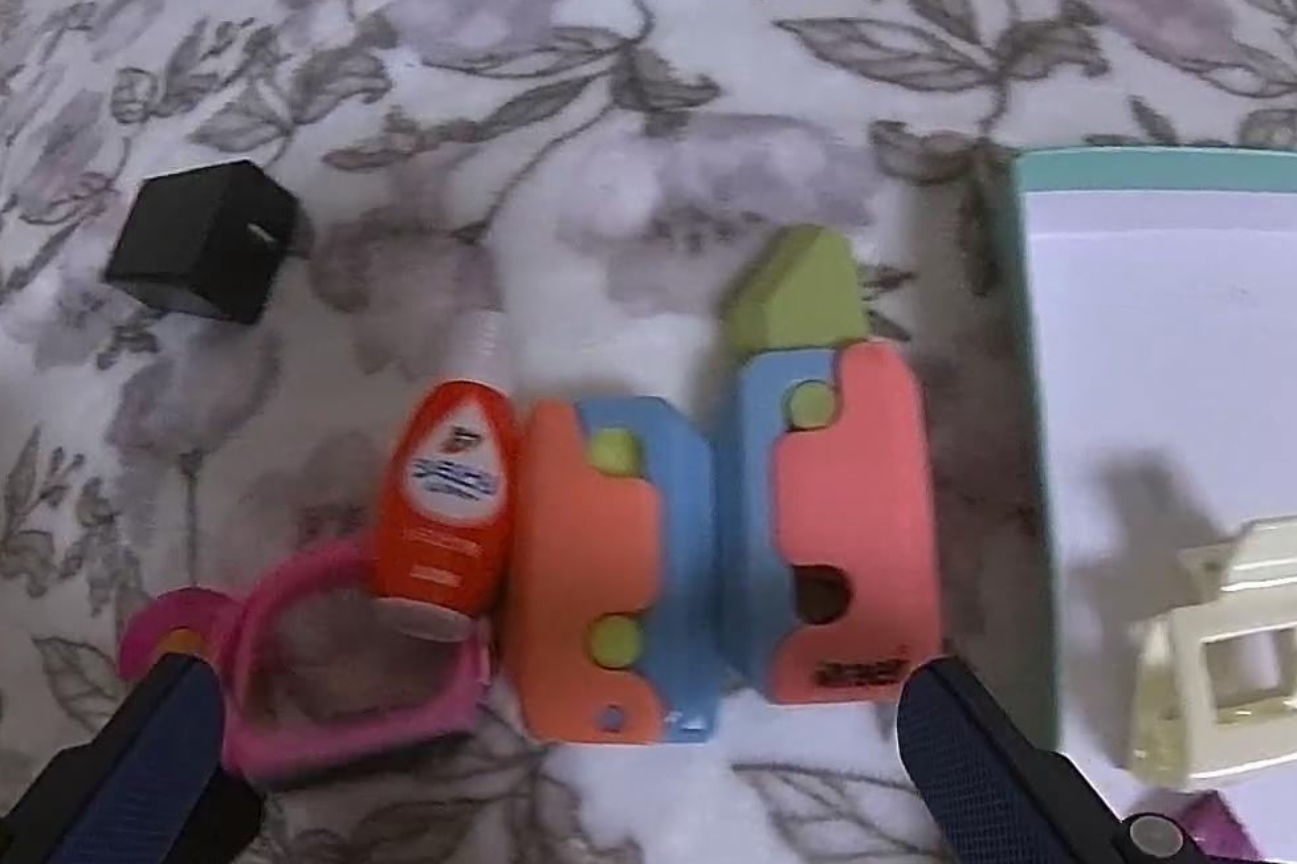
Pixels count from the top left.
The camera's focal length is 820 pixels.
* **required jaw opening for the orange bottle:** 2.6cm.
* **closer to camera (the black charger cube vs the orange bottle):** The orange bottle.
